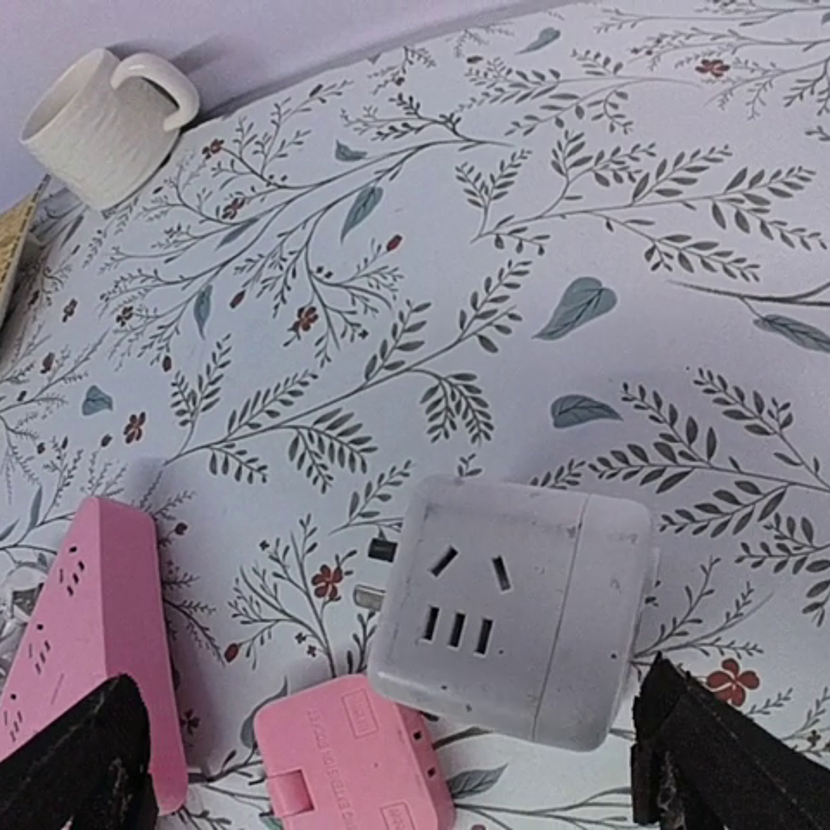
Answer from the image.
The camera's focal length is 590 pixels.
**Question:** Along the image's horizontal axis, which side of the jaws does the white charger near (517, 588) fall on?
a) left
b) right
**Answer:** b

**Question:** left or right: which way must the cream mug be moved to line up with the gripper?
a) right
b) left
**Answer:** a

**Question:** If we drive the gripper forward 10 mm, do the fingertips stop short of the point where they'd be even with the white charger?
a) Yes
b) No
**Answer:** a

